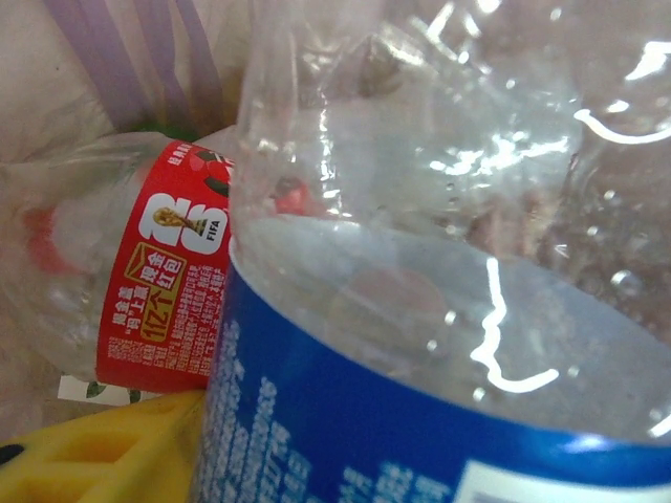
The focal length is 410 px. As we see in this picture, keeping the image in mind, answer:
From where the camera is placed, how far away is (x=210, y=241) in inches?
4.25

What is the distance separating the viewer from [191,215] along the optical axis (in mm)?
108

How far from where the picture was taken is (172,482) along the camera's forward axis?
6.9 centimetres

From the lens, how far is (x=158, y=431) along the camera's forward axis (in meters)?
0.067

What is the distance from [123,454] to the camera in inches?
2.61

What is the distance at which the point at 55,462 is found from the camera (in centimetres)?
5.9

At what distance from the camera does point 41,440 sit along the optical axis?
6.5 centimetres

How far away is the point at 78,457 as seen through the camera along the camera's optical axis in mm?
67

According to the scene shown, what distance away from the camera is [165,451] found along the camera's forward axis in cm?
6.6

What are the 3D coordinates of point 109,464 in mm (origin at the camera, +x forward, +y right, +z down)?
(59, -33, 31)

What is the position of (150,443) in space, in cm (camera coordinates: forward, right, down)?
(6.4, -2.9, 3.0)
